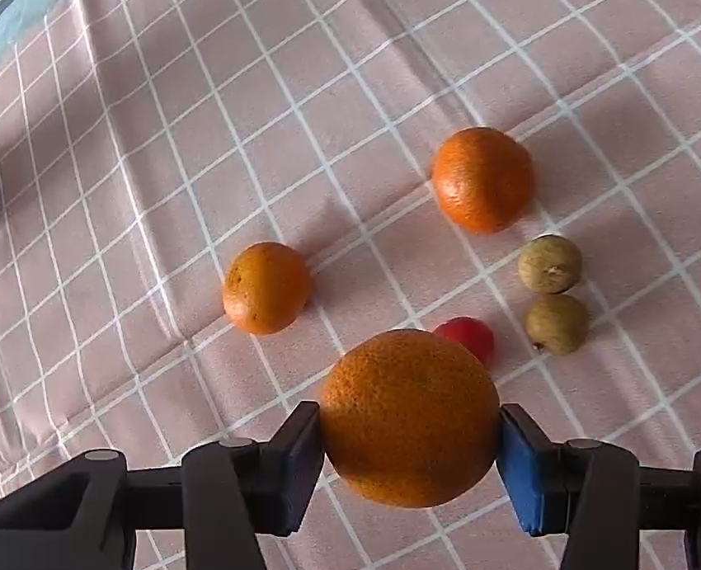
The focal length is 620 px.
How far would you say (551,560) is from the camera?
244 millimetres

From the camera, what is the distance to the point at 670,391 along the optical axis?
0.240 meters

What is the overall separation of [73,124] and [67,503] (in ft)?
1.263

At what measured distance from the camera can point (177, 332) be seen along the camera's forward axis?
1.081 ft

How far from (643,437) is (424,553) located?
0.112 metres

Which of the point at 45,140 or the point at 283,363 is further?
the point at 45,140

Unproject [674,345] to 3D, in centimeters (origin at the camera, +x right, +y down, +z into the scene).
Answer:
(14.1, 2.7, 24.3)

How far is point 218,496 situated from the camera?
0.287 feet

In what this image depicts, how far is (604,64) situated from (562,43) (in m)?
0.025

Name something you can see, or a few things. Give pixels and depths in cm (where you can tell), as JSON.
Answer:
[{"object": "large orange", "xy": [411, 419], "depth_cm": 13.4}, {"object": "small red tomato", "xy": [468, 336]}]

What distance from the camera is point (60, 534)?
6.8 centimetres

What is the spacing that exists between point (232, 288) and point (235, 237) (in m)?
0.048

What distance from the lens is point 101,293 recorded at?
1.183 ft

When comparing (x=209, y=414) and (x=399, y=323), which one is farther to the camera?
(x=209, y=414)

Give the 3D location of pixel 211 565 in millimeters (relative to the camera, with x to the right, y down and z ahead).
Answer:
(-17, 33, 67)

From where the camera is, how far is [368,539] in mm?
275

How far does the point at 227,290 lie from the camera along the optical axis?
0.291 meters
